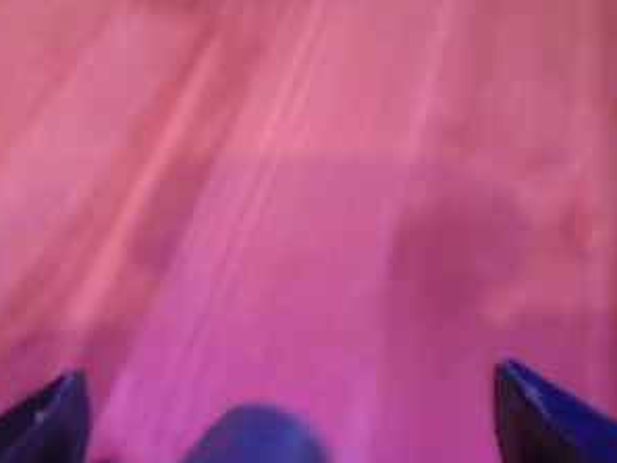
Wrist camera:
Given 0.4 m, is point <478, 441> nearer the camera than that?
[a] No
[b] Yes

b

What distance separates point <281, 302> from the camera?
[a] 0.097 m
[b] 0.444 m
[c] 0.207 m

c

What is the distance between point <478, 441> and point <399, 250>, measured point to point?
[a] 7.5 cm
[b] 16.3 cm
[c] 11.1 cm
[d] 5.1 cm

d

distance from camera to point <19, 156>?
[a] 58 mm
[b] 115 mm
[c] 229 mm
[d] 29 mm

c

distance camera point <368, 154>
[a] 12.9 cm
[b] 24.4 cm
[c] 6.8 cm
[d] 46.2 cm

b

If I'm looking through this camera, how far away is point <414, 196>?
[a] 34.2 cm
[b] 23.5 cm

b

